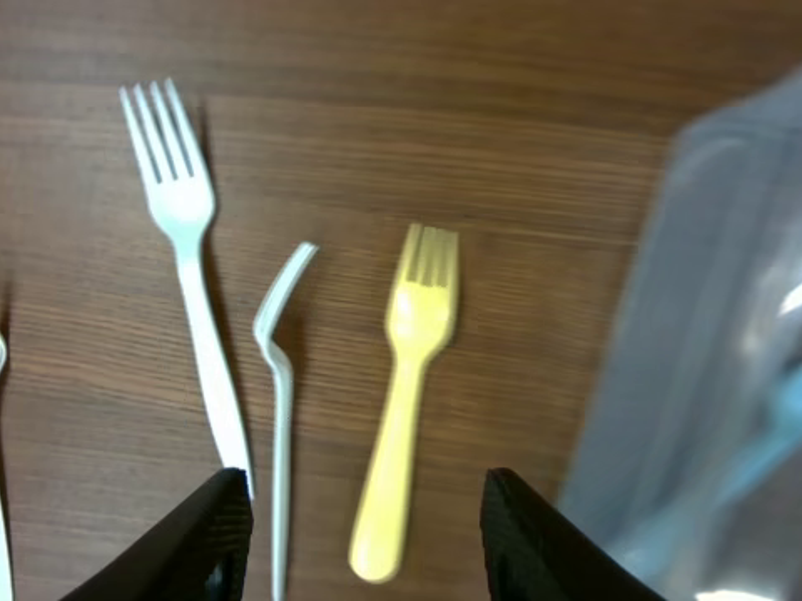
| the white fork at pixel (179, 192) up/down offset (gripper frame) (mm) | up 14 |
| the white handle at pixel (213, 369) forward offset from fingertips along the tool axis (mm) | 126 |
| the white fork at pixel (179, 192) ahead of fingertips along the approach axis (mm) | 150 |
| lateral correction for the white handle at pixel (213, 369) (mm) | left 68 |
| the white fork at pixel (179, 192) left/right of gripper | left |
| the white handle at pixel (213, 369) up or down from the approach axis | down |
